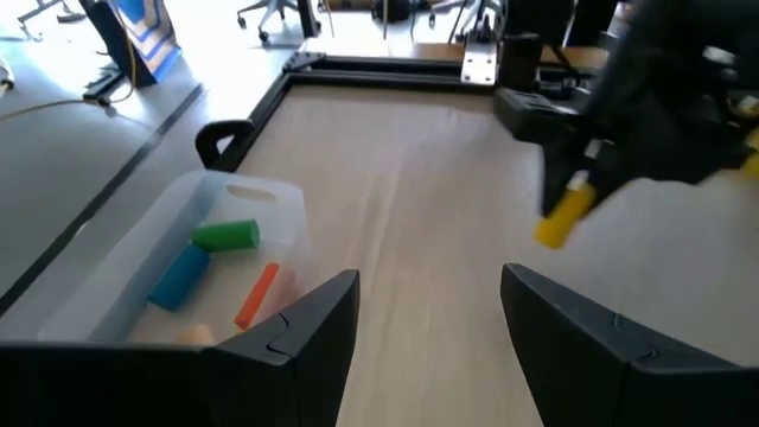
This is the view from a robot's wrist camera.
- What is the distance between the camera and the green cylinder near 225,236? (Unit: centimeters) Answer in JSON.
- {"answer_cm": 38.4}
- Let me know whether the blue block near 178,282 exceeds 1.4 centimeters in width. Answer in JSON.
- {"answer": true}
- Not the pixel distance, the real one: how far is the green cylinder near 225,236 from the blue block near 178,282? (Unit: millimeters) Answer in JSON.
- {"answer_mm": 60}
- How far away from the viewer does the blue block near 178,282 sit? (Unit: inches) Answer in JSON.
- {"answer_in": 14.1}
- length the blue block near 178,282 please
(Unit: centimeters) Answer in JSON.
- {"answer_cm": 6.3}
